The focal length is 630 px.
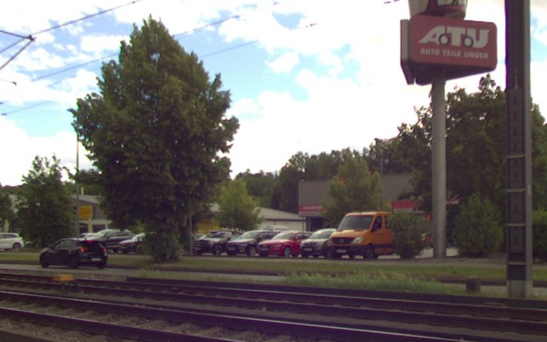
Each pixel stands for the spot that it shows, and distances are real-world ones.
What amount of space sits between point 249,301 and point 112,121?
16738mm

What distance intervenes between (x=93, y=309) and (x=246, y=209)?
43997 millimetres

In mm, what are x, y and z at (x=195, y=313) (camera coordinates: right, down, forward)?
(-1340, 2368, 10614)

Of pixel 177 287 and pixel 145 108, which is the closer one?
pixel 177 287

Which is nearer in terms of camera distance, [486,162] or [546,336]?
[546,336]

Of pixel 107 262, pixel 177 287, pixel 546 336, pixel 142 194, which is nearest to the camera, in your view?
pixel 546 336

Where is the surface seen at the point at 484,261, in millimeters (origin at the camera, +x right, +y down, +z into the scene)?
(8610, 3588, 25345)

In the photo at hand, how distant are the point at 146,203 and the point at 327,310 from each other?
21864 mm

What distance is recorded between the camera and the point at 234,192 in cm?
5621

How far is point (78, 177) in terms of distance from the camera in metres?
30.4

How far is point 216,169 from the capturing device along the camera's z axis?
31.2 meters

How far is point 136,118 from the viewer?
1142 inches

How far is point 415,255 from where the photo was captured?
27677 millimetres

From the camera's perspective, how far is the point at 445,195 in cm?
2876

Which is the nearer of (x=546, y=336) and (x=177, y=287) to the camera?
(x=546, y=336)

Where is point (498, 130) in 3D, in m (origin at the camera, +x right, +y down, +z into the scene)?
(11.09, -1.90, 31.12)

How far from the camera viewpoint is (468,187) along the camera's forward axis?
31.1 meters

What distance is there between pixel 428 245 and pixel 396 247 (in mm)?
1419

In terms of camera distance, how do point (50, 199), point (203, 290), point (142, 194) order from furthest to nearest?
1. point (50, 199)
2. point (142, 194)
3. point (203, 290)

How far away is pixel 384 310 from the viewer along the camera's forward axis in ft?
36.6

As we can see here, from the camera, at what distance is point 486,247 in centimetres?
2737

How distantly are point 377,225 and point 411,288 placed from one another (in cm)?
1696

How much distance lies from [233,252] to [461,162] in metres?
12.8
